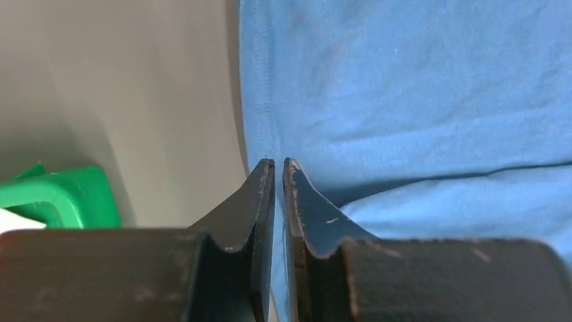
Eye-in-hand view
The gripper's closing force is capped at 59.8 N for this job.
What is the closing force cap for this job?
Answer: The closing force is capped at 59.8 N.
Find: distance between gripper tips and the t-shirt near 392,36. Use cm. Leave out the unit.
Answer: 12.9
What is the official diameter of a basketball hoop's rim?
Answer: A basketball rim is 18 inches, or about 46 cm, across on the inside.
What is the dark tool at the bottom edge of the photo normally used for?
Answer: It is used for grasping and picking up objects.
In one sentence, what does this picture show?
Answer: It shows a dark gripper above a blue cloth on a plain surface, with part of a green object at the left.
I need the distance between the fingertips and the point near 54,195. Use cm. Leave out the unit.
Answer: 13.0
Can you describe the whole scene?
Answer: A piece of blue fabric with a fold in it lies on a plain greyish-brown surface. A shiny green object with something white inside is partly visible at the left edge. The two dark jaws of a gripper reach in from the bottom.
